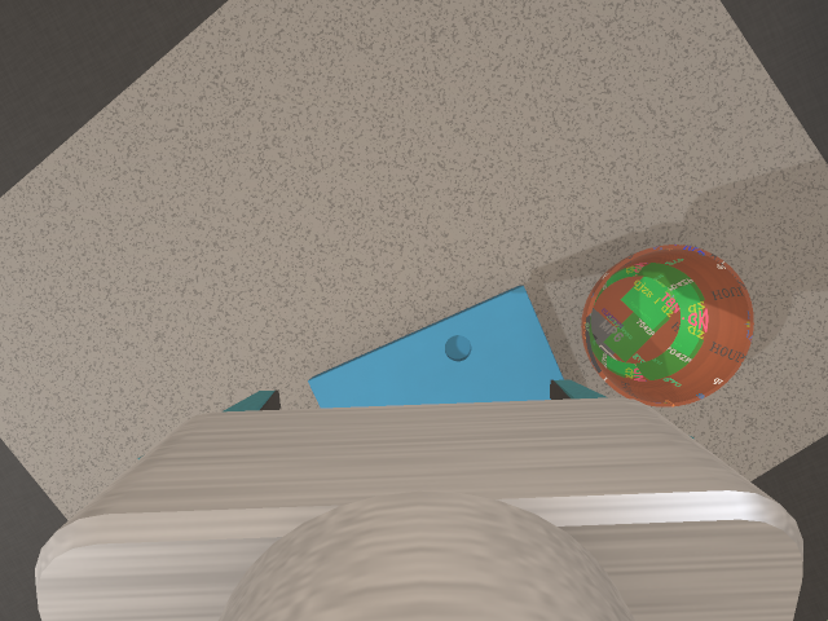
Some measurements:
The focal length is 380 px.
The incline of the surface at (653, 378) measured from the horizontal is 61 degrees.
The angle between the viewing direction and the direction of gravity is 6 degrees.
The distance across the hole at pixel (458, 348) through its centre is 16 mm.
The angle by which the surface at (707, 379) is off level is 77 degrees.
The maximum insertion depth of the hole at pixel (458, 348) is 7 mm.
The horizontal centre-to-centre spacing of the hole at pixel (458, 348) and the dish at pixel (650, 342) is 112 mm.
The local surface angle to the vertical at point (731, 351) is 12 degrees.
